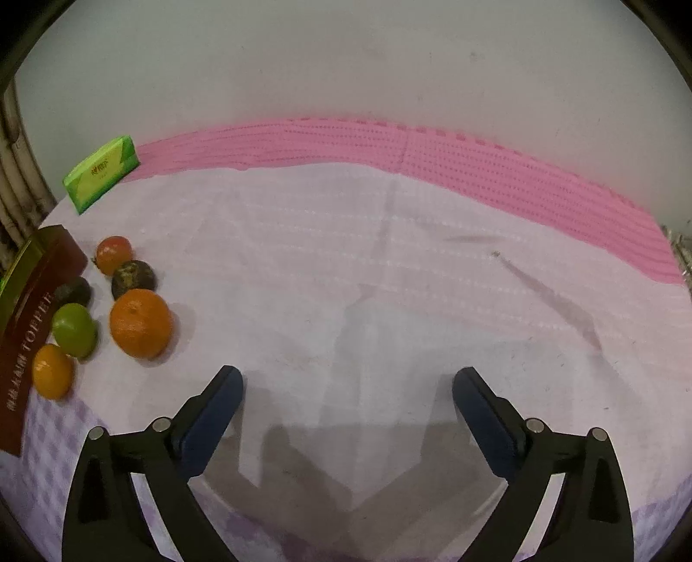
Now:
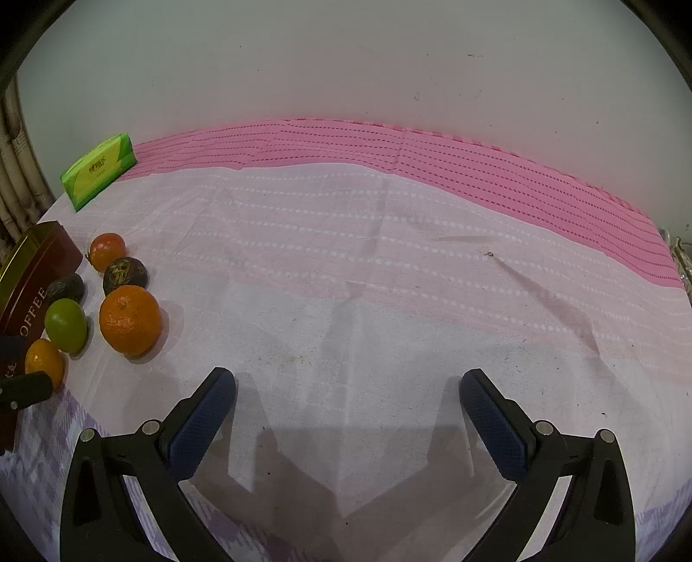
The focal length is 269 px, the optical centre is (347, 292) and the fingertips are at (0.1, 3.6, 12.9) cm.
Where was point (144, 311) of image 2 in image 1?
[155, 315]
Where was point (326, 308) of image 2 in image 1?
[339, 310]
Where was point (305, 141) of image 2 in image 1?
[310, 141]
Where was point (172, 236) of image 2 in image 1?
[181, 238]
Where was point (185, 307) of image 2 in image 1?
[197, 310]
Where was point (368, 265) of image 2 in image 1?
[379, 267]
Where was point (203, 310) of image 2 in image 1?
[217, 313]
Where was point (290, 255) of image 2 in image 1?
[302, 257]
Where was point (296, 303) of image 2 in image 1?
[310, 305]
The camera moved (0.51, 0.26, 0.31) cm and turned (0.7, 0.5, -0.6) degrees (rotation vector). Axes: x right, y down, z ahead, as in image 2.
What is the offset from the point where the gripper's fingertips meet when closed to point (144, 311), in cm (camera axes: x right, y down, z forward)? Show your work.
In image 1: (155, 315)
Lens distortion: too large to triangulate
Depth by eye ≈ 11.0 cm
Right of the camera ≈ -10.6 cm
Down from the camera ≈ 1.0 cm
Offset = (right, down, depth) - fingertips = (-10.6, 1.0, 11.0) - (0.1, 3.6, 12.9) = (-10.7, -2.6, -1.9) cm
If I closed now, would that point be between the fingertips? no
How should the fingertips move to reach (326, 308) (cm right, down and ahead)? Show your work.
In image 1: (339, 310)
Lens distortion: small
Without the rotation = (339, 310) rotated by (-0.7, -0.5, 0.6) degrees = (336, 313)
Shift in x = 336 - 326 = 10 px
Pixels from centre = 336 - 347 = -11 px
Depth = (focal length · move right - pixels from centre · move ahead) / shift = (269 · 0.51 - (-11) · 0.31) / 10 = (137.19 - (-3.41)) / 10 = 140.6 / 10 = 14.1 cm
Right of the camera = (x - centre x) · depth / focal length = (326 - 347) · 14.1 / 269 = -1.1 cm
Down from the camera = (y - centre y) · depth / focal length = (308 - 292) · 14.1 / 269 = 0.8 cm
Offset = (right, down, depth) - fingertips = (-1.1, 0.8, 14.1) - (0.1, 3.6, 12.9) = (-1.2, -2.8, 1.2) cm
If I closed now, would that point be between the fingertips? no
